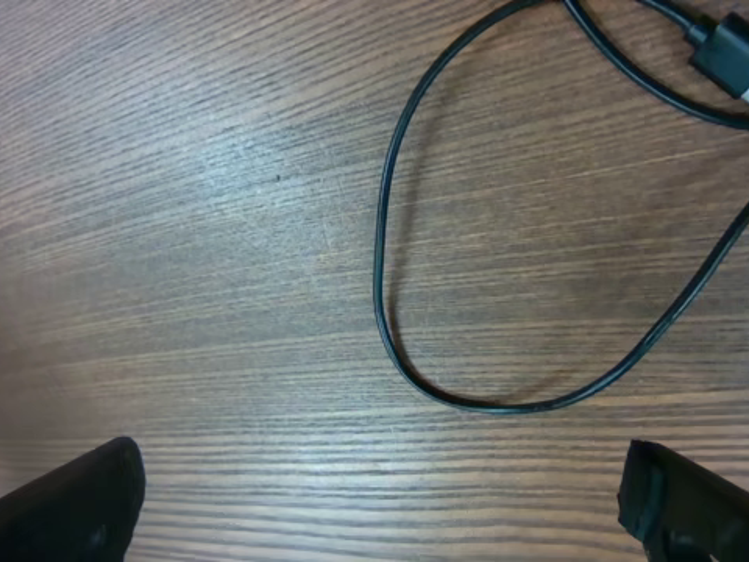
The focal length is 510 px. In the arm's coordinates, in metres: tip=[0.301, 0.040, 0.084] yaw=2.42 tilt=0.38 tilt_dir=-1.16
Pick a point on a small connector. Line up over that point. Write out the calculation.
Small connector: pixel (735, 56)
Spot straight below the gripper: (481, 310)
Gap right in the picture ~ 0.063 m
Gap up in the picture ~ 0.080 m
Picture right, in the arm's axes = (cos(yaw), sin(yaw)) = (cos(2.42), sin(2.42)) = (-0.751, 0.661)
Picture up, in the arm's axes = (-sin(yaw), cos(yaw)) = (-0.661, -0.751)
Move = gap right * picture right + gap up * picture up = 0.063 * (-0.751, 0.661) + 0.080 * (-0.661, -0.751) = (-0.100, -0.018) m
Target = tip + move = (0.301, 0.040) + (-0.100, -0.018) = (0.201, 0.022) m
Length of the move = sqrt((-0.100)**2 + (-0.018)**2) = 0.102 m
Already lined up (within 0.02 m)? 0.102 >= 0.02, so no
